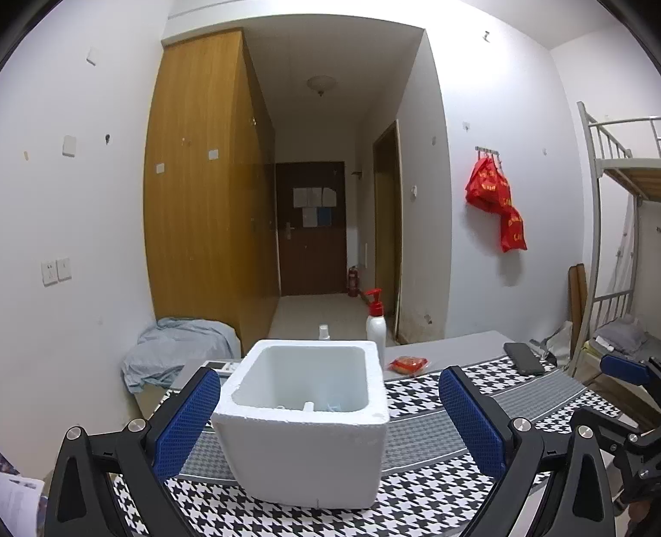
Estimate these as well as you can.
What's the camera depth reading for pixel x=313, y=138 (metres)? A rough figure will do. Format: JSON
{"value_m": 3.8}
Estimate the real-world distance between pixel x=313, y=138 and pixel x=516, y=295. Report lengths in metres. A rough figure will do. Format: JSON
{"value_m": 3.5}
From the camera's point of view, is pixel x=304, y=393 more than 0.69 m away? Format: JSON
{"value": false}
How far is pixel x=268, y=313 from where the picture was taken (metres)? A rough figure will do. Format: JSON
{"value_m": 2.7}
